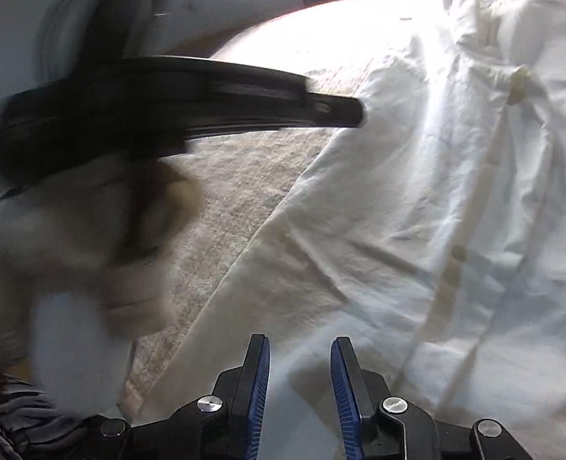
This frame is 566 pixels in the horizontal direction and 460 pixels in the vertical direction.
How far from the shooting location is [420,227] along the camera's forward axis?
0.160m

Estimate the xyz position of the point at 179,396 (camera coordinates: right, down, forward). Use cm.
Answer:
(-6.6, 10.3, 17.3)

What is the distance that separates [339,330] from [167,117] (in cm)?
11.9

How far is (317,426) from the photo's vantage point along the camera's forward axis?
0.125 metres

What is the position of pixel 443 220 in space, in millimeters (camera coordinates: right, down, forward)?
(86, -7, 157)

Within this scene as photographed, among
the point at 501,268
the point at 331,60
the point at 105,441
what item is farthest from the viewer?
the point at 331,60

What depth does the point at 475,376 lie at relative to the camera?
4.36 inches

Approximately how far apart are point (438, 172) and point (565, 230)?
8.5cm

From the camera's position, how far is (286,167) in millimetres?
248

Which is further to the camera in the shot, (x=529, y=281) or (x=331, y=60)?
(x=331, y=60)

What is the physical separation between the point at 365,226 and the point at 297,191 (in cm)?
5.4

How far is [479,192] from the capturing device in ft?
0.514

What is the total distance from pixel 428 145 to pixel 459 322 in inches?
4.53

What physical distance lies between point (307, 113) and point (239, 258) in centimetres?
11.3

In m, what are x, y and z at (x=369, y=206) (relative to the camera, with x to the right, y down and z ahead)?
(0.050, -0.014, 0.182)

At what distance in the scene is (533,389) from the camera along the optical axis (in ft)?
0.314

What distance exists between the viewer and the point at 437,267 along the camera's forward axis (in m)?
0.145

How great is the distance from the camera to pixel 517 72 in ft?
0.640

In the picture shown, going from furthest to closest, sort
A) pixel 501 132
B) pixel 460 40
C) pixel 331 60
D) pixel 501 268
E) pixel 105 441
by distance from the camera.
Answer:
pixel 331 60 → pixel 460 40 → pixel 501 132 → pixel 501 268 → pixel 105 441

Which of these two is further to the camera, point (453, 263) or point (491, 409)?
point (453, 263)

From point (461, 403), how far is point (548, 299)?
6.7 cm

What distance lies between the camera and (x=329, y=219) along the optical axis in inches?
7.38

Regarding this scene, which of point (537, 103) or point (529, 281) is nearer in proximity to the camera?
point (529, 281)
